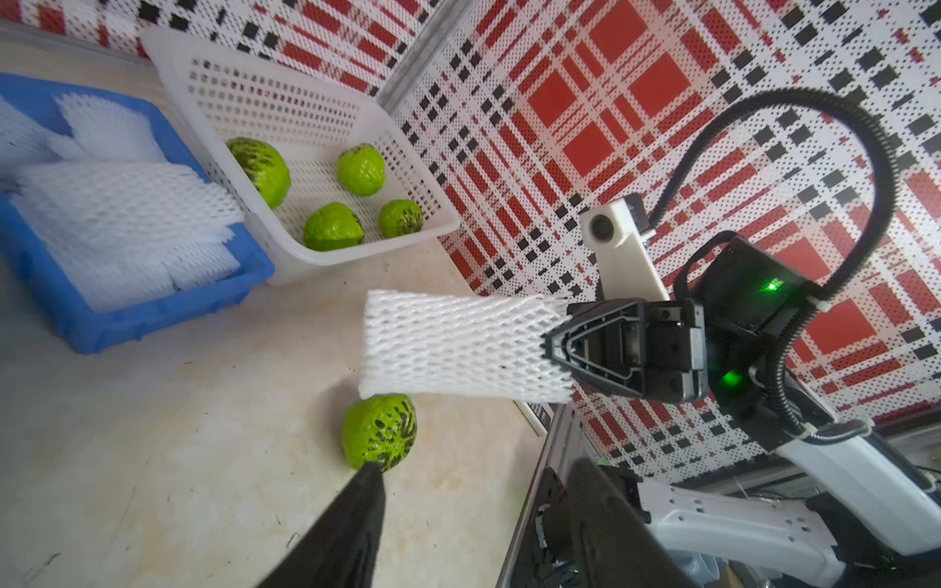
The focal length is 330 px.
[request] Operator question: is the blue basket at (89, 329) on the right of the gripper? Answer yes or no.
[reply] no
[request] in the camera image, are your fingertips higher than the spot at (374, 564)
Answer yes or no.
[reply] Yes.
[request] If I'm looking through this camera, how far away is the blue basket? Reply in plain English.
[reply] Measured from the camera, the blue basket is 21.4 centimetres away.
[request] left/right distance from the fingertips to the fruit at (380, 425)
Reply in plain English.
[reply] The lateral offset of the fruit at (380, 425) from the gripper fingertips is 8.8 centimetres to the left.
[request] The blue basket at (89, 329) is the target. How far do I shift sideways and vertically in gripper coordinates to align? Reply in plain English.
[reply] The alignment correction needed for the blue basket at (89, 329) in the gripper's frame is 25.1 centimetres to the left and 3.0 centimetres down.
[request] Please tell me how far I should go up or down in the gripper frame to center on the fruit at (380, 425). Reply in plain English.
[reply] In the end effector's frame, the vertical correction needed to align with the fruit at (380, 425) is 15.6 centimetres down.
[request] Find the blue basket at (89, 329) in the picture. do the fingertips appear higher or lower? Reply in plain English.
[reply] The fingertips are lower in the picture.
